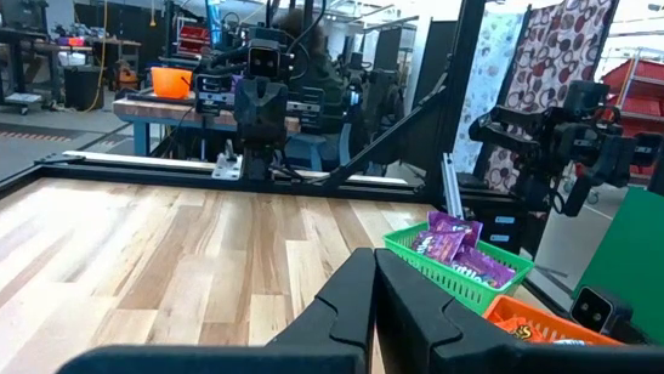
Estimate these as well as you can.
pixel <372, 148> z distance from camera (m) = 0.763
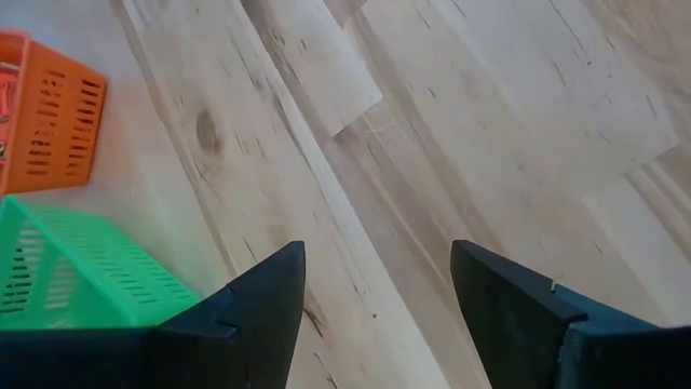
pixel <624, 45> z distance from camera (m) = 0.136
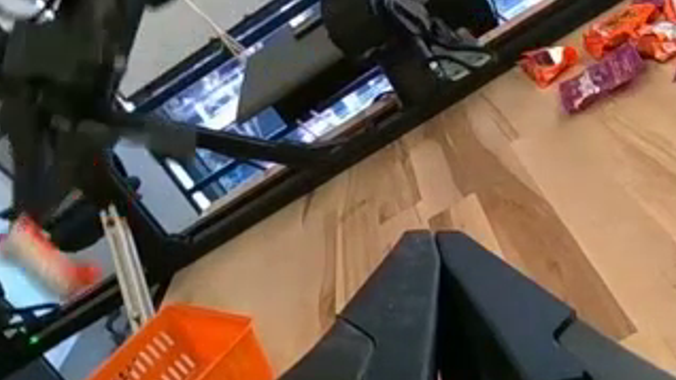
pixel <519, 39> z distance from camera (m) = 0.746
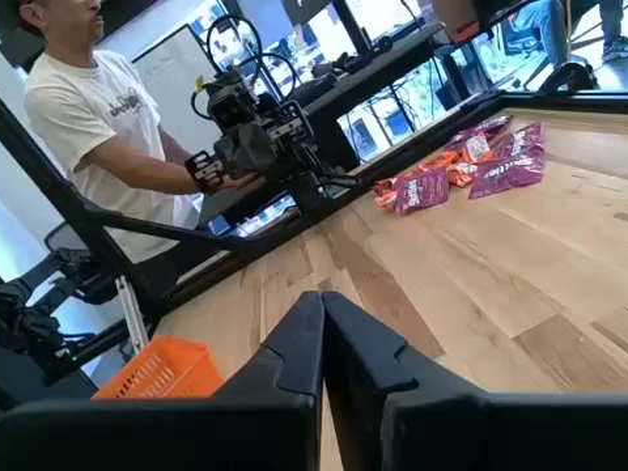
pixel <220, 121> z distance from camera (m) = 0.581
